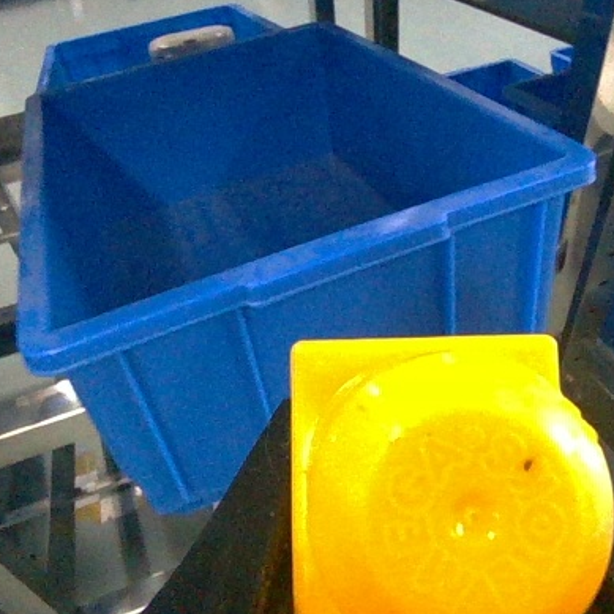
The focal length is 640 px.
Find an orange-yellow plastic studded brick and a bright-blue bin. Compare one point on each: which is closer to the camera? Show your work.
Orange-yellow plastic studded brick: pixel (452, 488), depth ≈ 6.1 cm
Bright-blue bin: pixel (239, 201), depth ≈ 77.2 cm
Comparison: 6.1 < 77.2
Closer to the camera: orange-yellow plastic studded brick
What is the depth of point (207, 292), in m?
0.33
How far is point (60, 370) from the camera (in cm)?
31.2
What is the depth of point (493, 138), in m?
0.47
